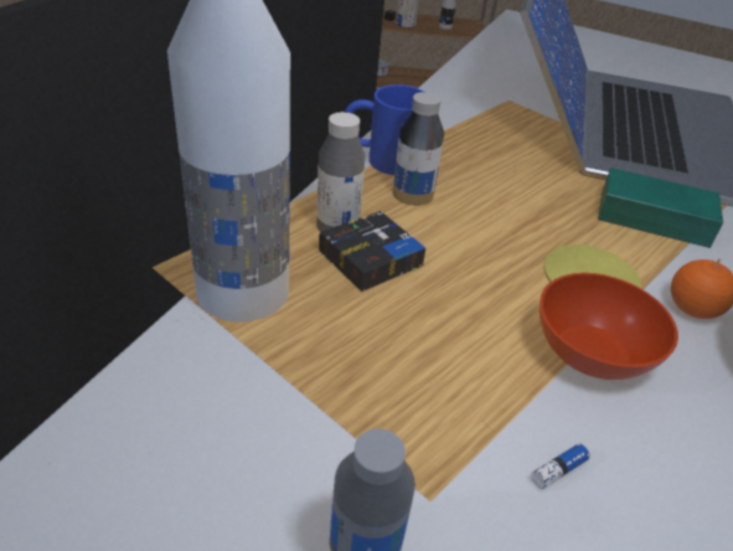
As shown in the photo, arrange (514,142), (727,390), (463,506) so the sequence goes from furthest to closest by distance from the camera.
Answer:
1. (514,142)
2. (727,390)
3. (463,506)

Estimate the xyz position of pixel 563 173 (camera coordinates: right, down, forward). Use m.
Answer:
(0.258, -0.134, 0.860)

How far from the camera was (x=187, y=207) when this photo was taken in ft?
1.793

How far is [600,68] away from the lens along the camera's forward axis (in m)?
1.156

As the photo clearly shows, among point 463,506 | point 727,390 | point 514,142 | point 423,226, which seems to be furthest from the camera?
point 514,142

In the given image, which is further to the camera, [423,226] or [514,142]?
[514,142]

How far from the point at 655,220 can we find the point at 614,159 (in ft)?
0.496

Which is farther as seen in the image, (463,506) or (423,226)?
(423,226)

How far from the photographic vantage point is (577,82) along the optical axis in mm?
966

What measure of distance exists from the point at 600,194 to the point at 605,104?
25.1 centimetres

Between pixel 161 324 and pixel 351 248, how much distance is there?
19.4 cm

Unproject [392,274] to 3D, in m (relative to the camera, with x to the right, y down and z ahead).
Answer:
(0.026, -0.001, 0.660)

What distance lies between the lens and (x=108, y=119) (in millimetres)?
847

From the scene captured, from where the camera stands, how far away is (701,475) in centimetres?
51.0

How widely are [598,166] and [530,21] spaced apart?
0.212 metres

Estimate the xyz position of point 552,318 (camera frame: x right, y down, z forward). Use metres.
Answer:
(0.174, 0.040, 0.613)

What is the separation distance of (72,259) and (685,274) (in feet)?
2.422

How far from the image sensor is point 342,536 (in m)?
0.409

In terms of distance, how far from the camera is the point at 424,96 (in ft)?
2.351

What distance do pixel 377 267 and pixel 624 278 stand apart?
266mm

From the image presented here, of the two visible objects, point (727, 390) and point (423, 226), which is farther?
point (423, 226)

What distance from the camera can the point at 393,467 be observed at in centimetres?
37.3

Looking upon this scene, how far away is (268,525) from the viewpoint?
17.76 inches
